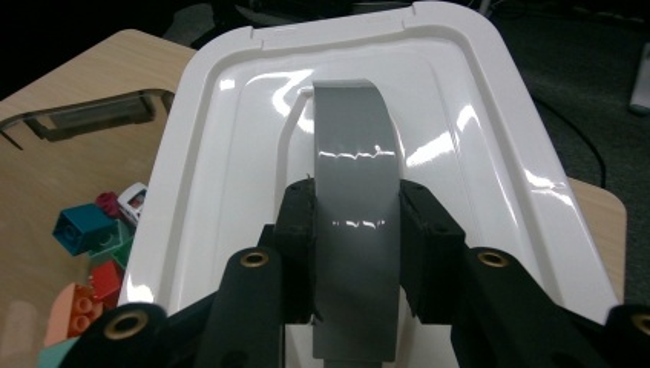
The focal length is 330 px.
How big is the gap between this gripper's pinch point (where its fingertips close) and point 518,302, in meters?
0.063

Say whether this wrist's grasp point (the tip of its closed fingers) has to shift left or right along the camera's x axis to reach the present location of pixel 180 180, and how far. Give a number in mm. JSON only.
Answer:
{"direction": "left", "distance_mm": 76}

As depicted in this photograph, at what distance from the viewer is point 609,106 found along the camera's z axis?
4.423ft

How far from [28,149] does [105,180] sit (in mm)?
69

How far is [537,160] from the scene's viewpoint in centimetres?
12.8

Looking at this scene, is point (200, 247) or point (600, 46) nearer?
point (200, 247)

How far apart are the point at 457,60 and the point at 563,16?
2.149m

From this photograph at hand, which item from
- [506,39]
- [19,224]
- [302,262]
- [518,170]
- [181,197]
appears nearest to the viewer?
[302,262]

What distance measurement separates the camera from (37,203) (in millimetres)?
300

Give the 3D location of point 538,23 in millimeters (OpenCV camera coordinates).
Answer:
(1116, -833, 1720)

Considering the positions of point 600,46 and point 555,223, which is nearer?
point 555,223

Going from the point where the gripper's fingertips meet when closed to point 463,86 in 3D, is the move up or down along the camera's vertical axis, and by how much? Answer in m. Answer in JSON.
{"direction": "up", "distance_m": 0.057}

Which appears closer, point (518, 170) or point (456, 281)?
point (456, 281)

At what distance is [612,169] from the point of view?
1.165 m

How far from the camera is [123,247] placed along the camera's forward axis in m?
0.312

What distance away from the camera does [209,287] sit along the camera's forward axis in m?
0.135

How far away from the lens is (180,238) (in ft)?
0.483

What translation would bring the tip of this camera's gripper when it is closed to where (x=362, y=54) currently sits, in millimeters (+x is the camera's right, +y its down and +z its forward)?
(13, -80, 76)

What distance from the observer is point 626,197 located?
3.607ft

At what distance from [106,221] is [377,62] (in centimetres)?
28.7

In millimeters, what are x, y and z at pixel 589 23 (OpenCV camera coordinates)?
(1370, -827, 1711)

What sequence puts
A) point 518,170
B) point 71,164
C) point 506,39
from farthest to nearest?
point 506,39 → point 71,164 → point 518,170

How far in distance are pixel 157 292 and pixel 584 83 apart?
1.838m

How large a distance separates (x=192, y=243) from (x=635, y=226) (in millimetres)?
1371

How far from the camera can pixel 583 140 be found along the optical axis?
1.247m

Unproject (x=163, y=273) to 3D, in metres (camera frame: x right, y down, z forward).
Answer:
(-0.062, 0.035, 0.128)

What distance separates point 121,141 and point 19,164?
0.259ft
